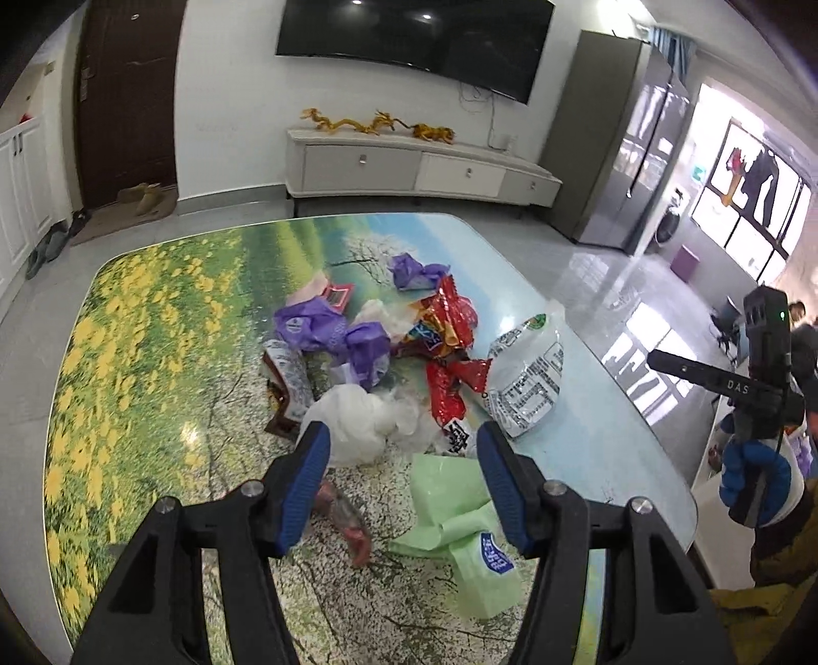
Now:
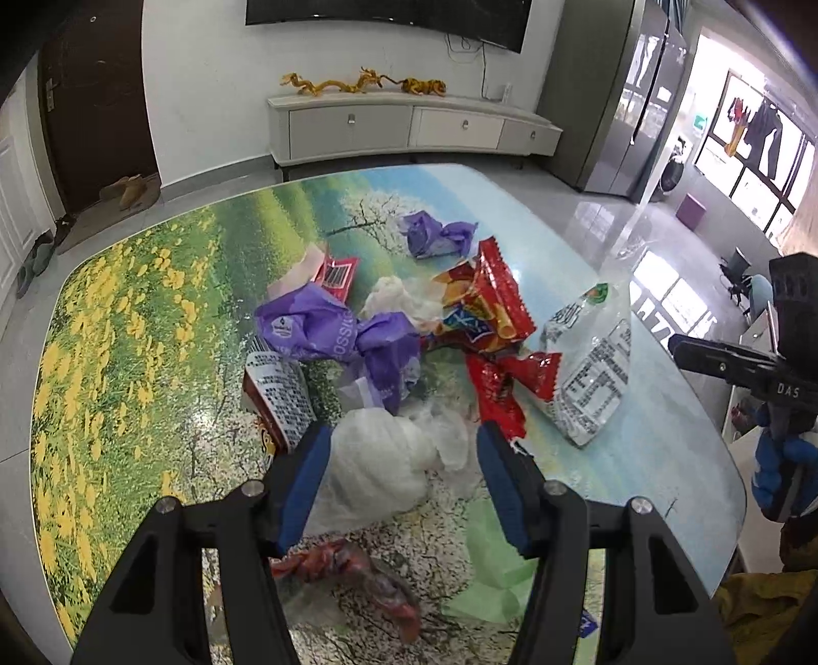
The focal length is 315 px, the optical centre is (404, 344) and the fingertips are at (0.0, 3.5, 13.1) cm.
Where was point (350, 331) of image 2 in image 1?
[342, 330]
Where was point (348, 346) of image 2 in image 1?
[339, 340]
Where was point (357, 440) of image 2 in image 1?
[338, 404]
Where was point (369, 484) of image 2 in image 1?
[344, 436]
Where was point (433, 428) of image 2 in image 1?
[394, 406]
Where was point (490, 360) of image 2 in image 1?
[442, 365]
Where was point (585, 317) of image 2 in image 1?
[524, 339]
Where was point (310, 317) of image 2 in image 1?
[315, 320]
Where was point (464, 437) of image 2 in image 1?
[416, 415]
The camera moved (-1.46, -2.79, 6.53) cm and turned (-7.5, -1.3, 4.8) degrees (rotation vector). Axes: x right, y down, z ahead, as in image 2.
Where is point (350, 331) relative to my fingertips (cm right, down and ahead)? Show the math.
Match in image 1: (342, 330)
Lens distortion: small
Corrected for the turn = (342, 330) rotated by (7.5, 1.3, -4.8) degrees = (346, 293)
Disparity in y = 293 - 331 = -38 px
Pixels from centre = 293 - 344 = -51 px
Depth = (focal length · move down - pixels from centre · move ahead) / disparity = (315 · (-2.79) - (-51) · 6.53) / (-38) = (-878.85 - (-333.03)) / (-38) = -545.82 / (-38) = 14.4 cm
Right of the camera = (x - centre x) · depth / focal length = (350 - 404) · 14.4 / 315 = -2.5 cm
Down from the camera = (y - centre y) · depth / focal length = (331 - 344) · 14.4 / 315 = -0.6 cm
Offset = (right, down, depth) - fingertips = (-2.5, -0.6, 14.4) - (0.0, 3.5, 13.1) = (-2.5, -4.1, 1.3) cm
Between the fingers? no
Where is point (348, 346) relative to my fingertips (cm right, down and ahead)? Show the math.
Match in image 1: (339, 340)
Lens distortion: small
Corrected for the turn = (339, 340) rotated by (7.5, 1.3, -4.8) degrees = (344, 304)
Disparity in y = 304 - 346 = -42 px
Pixels from centre = 304 - 344 = -40 px
Depth = (focal length · move down - pixels from centre · move ahead) / disparity = (315 · (-2.79) - (-40) · 6.53) / (-42) = (-878.85 - (-261.2)) / (-42) = -617.65 / (-42) = 14.7 cm
Right of the camera = (x - centre x) · depth / focal length = (348 - 404) · 14.7 / 315 = -2.6 cm
Down from the camera = (y - centre y) · depth / focal length = (346 - 344) · 14.7 / 315 = 0.1 cm
Offset = (right, down, depth) - fingertips = (-2.6, 0.1, 14.7) - (0.0, 3.5, 13.1) = (-2.6, -3.4, 1.6) cm
Between the fingers? no
